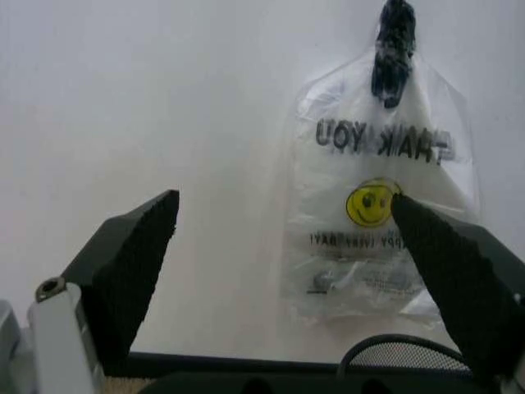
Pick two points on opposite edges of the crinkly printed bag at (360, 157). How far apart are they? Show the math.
Real size ≈ 30.7 cm
Edge pixels: (291, 153), (473, 166)
Size in pixels = sqrt((473 - 291)^2 + (166 - 153)^2) = 182 px
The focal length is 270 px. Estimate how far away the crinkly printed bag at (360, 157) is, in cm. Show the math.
Distance from the camera = focal length * real size / size in pixels = 270 * 30.7 / 182 = 45.5 cm
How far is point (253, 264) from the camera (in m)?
0.543
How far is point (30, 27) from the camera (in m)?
0.438
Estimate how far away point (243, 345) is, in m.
0.584
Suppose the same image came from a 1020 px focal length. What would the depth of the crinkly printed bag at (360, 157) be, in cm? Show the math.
Distance from the camera = focal length * real size / size in pixels = 1020 * 30.7 / 182 = 172.1 cm
